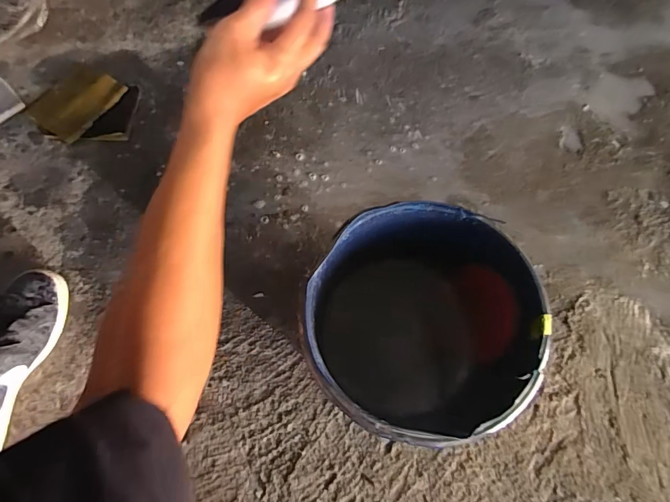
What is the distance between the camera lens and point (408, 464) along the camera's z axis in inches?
19.98

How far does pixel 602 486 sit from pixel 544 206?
40.4cm

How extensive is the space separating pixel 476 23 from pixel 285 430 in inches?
32.15

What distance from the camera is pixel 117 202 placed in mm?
621

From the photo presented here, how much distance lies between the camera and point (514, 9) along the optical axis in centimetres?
79.9

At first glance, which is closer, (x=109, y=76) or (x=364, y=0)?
(x=109, y=76)

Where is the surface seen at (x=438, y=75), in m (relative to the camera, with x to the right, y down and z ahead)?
(0.194, -0.329, 0.733)

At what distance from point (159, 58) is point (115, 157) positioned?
0.22 metres

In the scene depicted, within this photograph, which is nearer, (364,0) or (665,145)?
(665,145)

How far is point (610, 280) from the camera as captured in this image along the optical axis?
23.79 inches

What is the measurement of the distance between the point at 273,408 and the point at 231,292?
0.571 feet

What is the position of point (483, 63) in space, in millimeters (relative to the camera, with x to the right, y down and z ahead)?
(283, -357, 743)

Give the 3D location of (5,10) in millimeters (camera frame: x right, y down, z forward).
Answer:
(-518, -378, 613)

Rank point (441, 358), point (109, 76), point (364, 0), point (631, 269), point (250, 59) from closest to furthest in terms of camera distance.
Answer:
point (250, 59) → point (441, 358) → point (631, 269) → point (109, 76) → point (364, 0)

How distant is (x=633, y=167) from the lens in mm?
678

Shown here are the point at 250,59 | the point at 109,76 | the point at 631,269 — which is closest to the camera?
the point at 250,59

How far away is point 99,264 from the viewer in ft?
1.93

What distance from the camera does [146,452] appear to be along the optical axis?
21.8 centimetres

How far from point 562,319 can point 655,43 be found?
624 mm

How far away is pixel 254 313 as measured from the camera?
571 millimetres

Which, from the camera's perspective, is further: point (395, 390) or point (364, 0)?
point (364, 0)

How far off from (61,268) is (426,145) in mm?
616

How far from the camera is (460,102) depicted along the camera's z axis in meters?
0.71
